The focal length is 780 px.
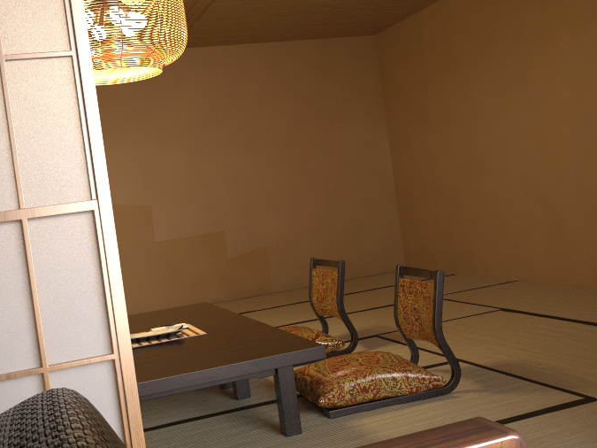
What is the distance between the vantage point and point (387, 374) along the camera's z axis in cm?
341

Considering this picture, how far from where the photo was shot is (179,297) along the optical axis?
753 centimetres

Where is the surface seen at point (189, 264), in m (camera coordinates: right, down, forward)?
(-1.05, 0.39, 7.57)

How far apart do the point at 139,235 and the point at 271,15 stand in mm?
2395

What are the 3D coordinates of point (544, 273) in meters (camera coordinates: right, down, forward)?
(1.93, 0.38, 6.22)

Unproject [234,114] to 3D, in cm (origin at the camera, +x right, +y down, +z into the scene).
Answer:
(-63, -108, 774)

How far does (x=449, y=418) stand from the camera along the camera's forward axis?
10.3ft

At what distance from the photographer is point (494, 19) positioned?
20.8 feet

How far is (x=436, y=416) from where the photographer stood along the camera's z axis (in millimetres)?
3195

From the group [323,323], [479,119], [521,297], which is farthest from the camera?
[479,119]

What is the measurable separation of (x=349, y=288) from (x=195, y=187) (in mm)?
1775

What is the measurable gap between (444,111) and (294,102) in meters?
1.57

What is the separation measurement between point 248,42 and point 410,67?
1.61m

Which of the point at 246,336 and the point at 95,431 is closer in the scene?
the point at 95,431

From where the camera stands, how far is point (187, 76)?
7.58 m

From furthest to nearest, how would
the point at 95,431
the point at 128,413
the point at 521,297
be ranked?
the point at 521,297 → the point at 128,413 → the point at 95,431

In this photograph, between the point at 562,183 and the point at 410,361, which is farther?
the point at 562,183

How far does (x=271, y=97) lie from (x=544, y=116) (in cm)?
290

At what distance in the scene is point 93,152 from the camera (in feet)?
4.88

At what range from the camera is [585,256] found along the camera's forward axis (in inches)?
226

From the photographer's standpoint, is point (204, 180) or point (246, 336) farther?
point (204, 180)

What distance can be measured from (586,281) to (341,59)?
141 inches

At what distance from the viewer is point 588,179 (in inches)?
221
